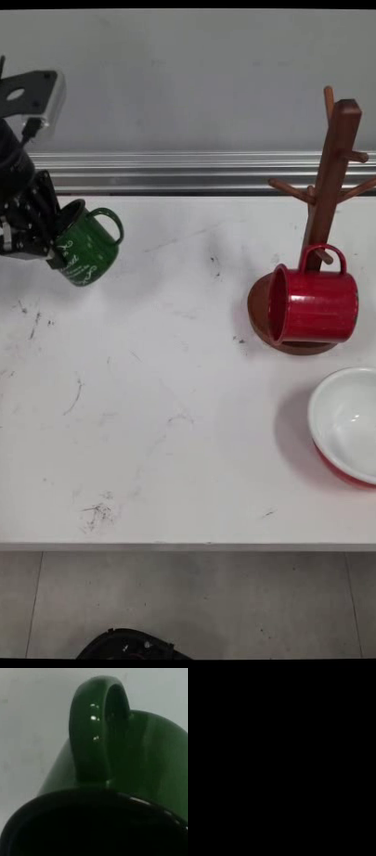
### Looking at this photo, what's the depth of point (15,676)? (in cm) Roughly is fine.
Approximately 31 centimetres

### What's the range from the camera to point (146,692)? (in cm) Roughly is fine.
Approximately 29 centimetres

### What's the z-distance of point (26,727) from the camera? (in cm) Roughly is fine.
Approximately 31 centimetres

### Point (153,688) — depth? (in cm) Roughly is fine.
Approximately 29 centimetres

### Can you measure point (16,719) to point (16,786)? (in cm) Roughly is fine.
Approximately 5 centimetres

